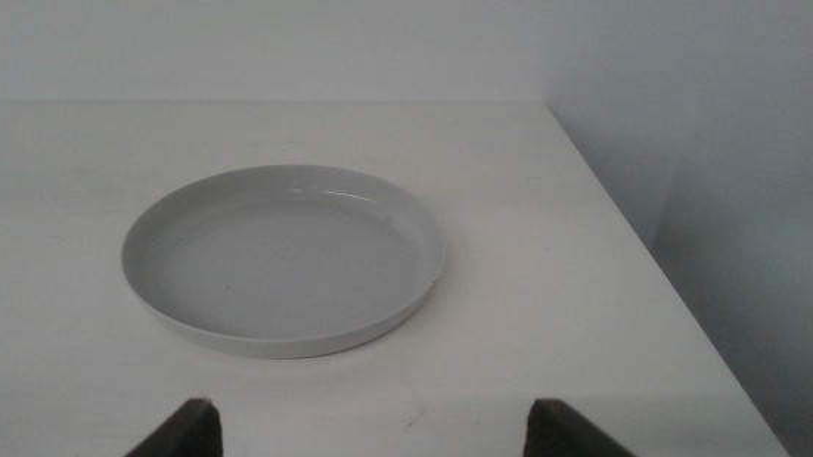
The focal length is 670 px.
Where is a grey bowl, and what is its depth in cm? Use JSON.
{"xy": [285, 257], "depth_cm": 41.0}
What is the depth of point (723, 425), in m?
0.305
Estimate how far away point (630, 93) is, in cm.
61.9
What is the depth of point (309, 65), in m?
0.607
